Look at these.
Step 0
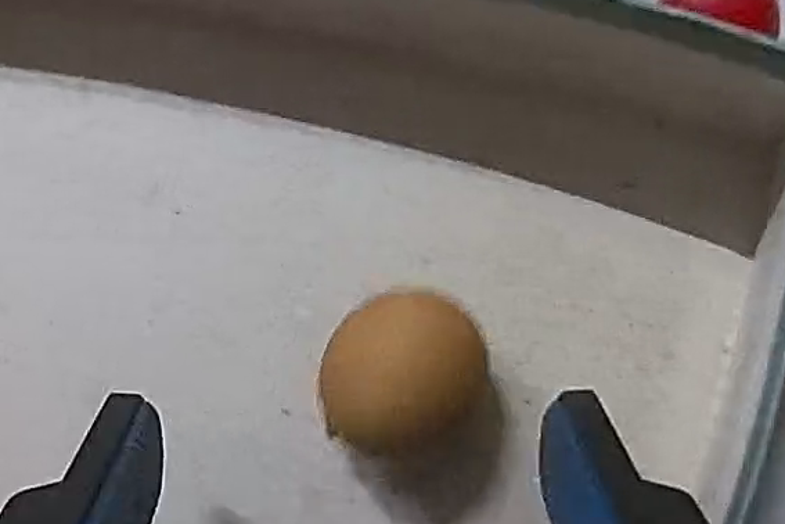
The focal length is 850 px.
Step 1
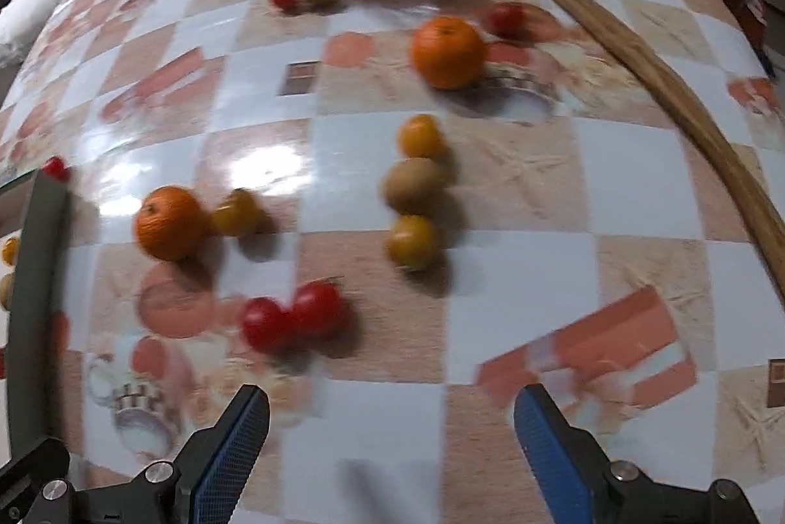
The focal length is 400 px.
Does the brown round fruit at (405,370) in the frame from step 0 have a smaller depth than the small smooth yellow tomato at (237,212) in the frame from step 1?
yes
